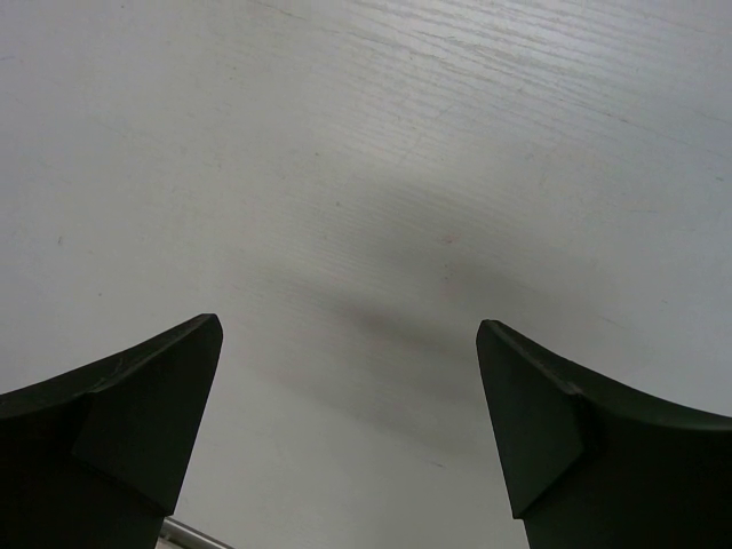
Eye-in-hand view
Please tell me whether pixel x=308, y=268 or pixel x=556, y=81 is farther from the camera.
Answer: pixel x=308, y=268
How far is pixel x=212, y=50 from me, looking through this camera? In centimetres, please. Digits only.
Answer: 24.6
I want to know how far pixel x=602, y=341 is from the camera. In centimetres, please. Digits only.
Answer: 24.5
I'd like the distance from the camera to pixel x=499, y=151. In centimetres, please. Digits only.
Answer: 23.0
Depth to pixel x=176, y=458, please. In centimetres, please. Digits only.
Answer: 11.9
